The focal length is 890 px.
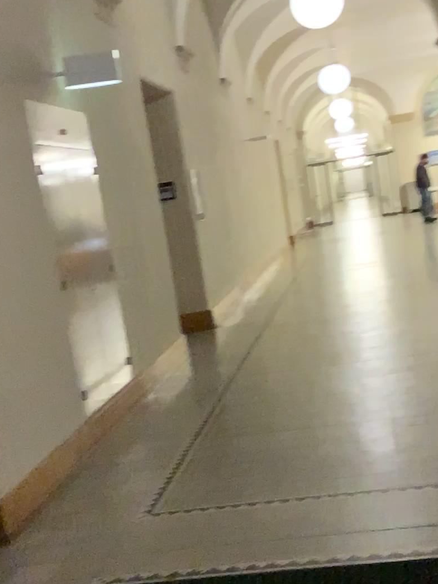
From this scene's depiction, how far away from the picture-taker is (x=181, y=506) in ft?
14.0

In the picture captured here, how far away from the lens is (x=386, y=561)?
131 inches

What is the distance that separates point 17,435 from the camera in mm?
4652

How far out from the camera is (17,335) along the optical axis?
485 centimetres

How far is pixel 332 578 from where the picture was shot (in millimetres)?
3257

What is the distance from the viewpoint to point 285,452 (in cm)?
487
